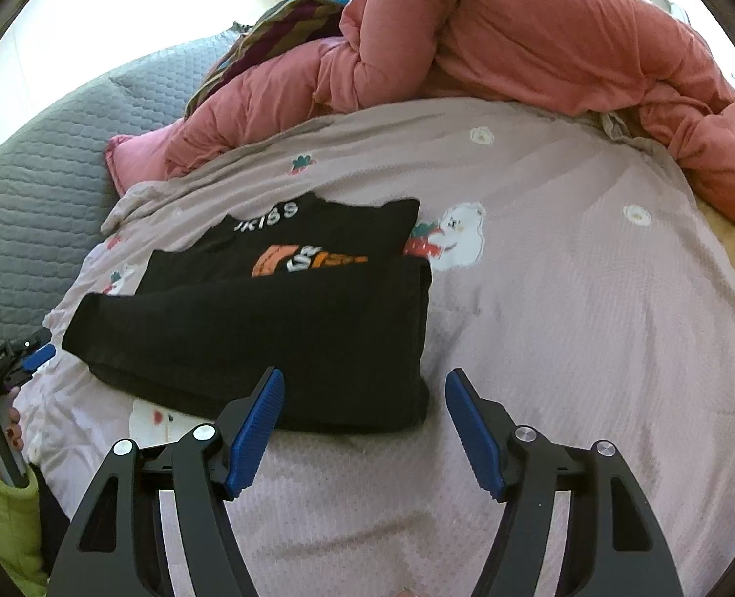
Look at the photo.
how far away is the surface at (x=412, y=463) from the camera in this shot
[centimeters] approximately 14.1 cm
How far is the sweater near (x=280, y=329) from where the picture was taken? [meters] approximately 0.173 m
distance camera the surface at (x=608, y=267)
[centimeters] approximately 18.2 cm
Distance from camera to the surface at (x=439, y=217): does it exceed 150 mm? yes
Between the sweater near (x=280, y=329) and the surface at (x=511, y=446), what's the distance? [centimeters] approximately 14.1 cm
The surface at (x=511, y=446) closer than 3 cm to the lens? no
